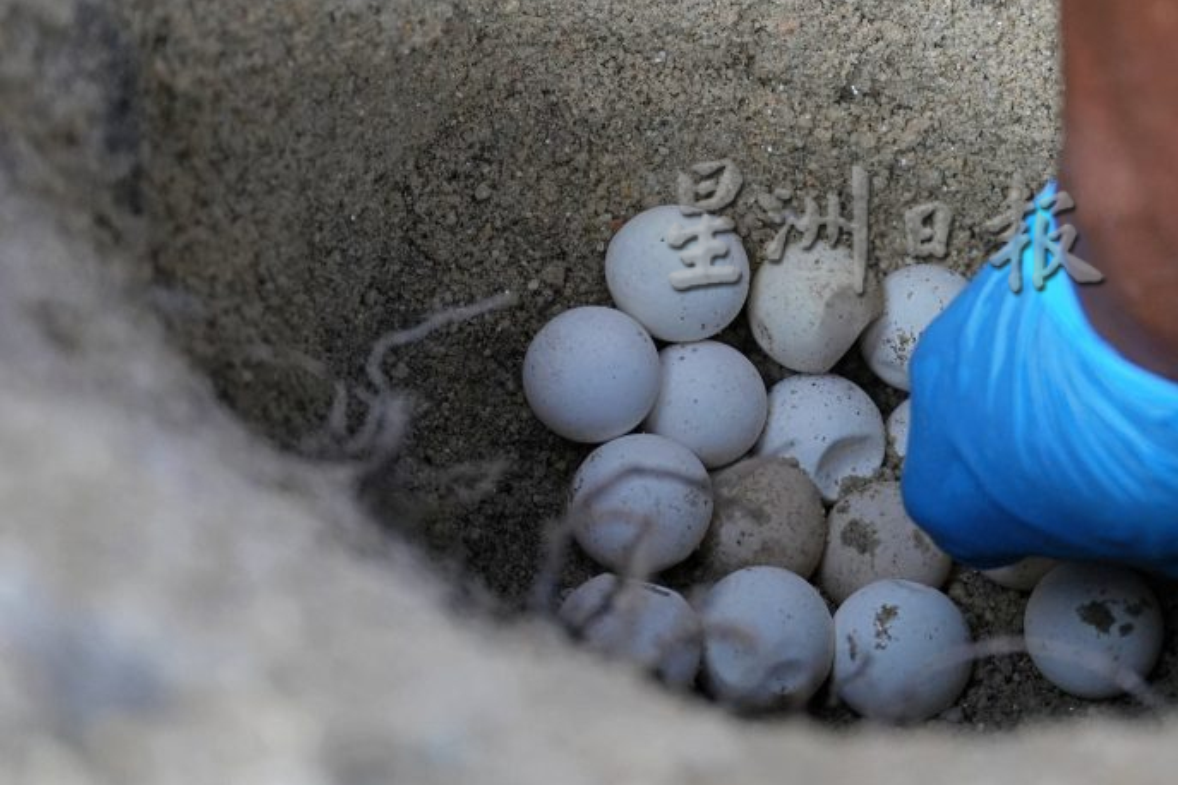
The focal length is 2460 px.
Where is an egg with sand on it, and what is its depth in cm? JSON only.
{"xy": [642, 504], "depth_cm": 72.3}
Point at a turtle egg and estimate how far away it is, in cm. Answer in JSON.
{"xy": [901, 652], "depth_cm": 71.2}
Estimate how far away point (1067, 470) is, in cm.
64.8
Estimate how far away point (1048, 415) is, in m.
0.65
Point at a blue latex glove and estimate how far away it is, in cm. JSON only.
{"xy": [1120, 431], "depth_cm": 62.6}
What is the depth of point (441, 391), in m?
0.74
